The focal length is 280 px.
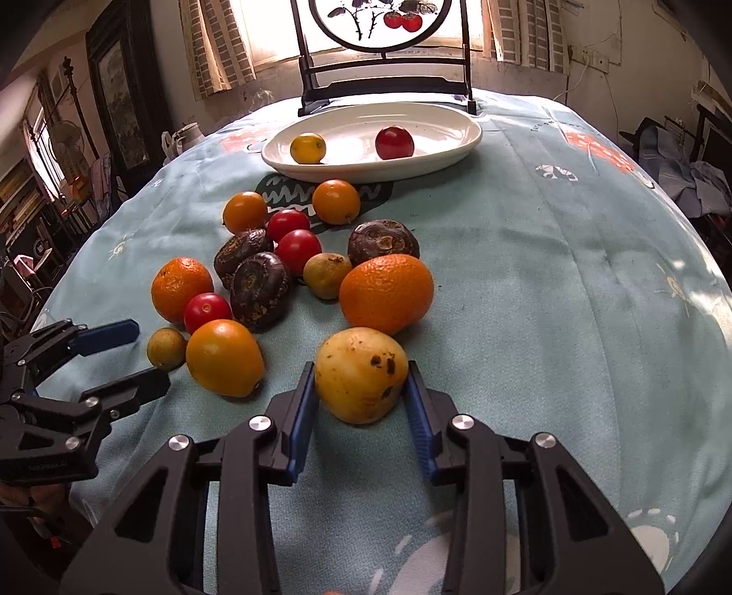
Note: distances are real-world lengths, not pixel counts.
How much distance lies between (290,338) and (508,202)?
19.3cm

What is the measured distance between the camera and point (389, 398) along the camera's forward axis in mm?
102

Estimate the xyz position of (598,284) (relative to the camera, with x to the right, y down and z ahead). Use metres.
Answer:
(0.148, -0.009, 0.131)

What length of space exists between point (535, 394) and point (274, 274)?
14.2 centimetres

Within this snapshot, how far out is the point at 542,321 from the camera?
0.412ft

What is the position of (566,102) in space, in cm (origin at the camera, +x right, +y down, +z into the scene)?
(83.4, -80.3, 70.5)

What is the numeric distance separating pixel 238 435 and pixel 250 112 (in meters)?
1.348

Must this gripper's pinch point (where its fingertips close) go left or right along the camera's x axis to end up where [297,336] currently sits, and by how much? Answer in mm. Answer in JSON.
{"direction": "left", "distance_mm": 36}

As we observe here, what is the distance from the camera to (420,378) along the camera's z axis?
10.3 centimetres

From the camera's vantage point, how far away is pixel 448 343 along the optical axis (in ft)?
0.432

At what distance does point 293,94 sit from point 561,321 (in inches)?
53.76

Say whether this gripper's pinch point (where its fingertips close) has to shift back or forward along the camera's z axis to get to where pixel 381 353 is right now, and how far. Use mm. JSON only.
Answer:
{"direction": "back", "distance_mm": 28}

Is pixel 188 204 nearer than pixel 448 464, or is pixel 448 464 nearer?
pixel 448 464

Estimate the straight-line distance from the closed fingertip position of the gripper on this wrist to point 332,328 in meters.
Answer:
0.033

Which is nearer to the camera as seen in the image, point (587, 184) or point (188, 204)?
point (587, 184)

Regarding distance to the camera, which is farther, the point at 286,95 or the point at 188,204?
the point at 286,95

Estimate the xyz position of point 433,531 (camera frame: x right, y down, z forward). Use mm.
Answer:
(25, 84, 74)

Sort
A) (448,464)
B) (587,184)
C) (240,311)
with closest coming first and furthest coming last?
1. (448,464)
2. (240,311)
3. (587,184)

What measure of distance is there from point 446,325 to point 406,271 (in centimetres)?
4.1

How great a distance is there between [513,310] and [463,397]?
0.188 ft

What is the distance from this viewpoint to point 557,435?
0.281ft

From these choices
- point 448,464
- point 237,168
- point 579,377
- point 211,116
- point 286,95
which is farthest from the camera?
point 211,116

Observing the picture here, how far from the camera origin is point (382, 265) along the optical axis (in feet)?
0.399

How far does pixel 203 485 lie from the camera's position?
0.197ft

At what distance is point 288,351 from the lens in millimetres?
141

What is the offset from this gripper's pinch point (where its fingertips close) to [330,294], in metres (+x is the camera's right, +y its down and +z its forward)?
(-0.019, -0.039, 0.026)

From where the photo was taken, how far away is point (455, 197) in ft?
0.693
